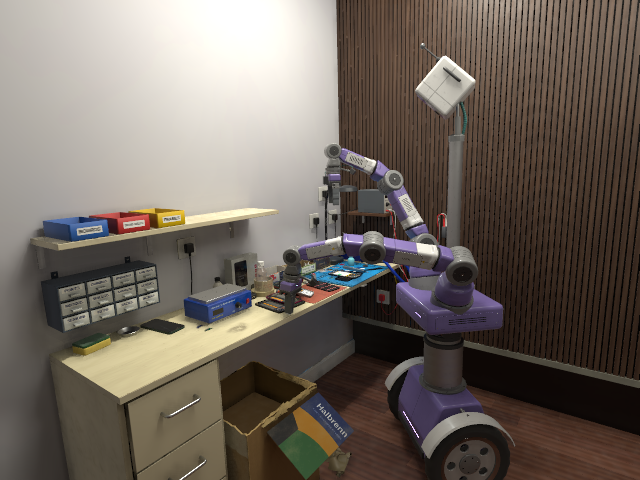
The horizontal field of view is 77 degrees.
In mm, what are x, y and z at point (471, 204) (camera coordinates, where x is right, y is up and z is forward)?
(781, 183, 2081)

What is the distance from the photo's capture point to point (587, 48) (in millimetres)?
1693

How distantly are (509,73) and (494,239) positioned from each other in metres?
0.790

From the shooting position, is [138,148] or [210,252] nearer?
[138,148]

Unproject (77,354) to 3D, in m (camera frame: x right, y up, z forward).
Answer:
(-0.773, -0.365, 1.287)

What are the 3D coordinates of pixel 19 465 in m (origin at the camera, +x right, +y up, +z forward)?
(-0.935, -0.702, 1.256)

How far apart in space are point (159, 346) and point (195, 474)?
41.1cm

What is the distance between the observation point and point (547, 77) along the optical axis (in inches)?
70.63

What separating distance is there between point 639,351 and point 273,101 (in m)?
2.021

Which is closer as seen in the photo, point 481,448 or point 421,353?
point 481,448

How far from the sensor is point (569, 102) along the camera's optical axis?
5.778 feet

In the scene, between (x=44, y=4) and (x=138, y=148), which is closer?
(x=44, y=4)

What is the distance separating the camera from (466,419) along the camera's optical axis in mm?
1514

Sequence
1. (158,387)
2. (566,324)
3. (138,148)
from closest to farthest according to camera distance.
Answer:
1. (158,387)
2. (138,148)
3. (566,324)

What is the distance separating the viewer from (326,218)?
93.09 inches

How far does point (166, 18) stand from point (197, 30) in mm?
139

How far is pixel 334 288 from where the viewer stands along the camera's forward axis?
1.850m

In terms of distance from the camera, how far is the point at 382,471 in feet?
5.726

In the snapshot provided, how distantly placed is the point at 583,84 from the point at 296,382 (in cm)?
174.9

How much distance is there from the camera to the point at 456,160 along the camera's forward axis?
5.105 ft

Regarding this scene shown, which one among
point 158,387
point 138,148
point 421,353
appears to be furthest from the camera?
point 421,353

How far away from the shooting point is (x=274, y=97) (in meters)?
2.013

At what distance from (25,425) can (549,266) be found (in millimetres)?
2159
